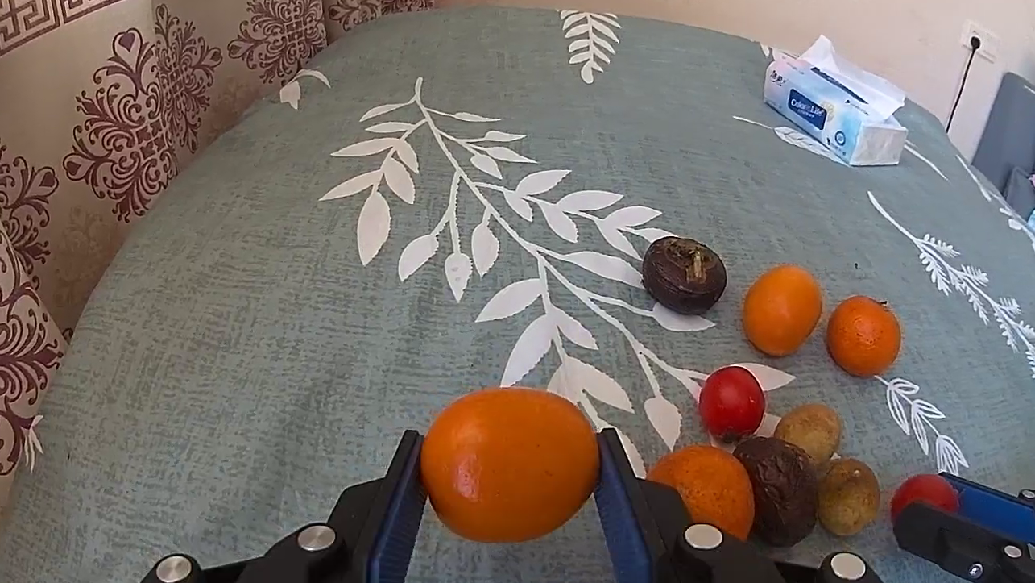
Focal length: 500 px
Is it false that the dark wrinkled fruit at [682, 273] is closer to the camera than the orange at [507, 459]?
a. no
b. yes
b
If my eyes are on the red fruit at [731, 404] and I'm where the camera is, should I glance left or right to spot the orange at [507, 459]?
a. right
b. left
b
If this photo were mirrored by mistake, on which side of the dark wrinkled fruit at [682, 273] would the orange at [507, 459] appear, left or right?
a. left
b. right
b
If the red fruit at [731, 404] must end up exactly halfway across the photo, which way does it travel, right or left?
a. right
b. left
b
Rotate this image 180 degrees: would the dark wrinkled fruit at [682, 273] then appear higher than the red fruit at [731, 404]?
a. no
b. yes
a
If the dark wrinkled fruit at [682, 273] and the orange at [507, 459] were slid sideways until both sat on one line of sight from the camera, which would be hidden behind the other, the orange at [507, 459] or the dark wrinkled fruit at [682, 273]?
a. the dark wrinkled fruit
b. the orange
a
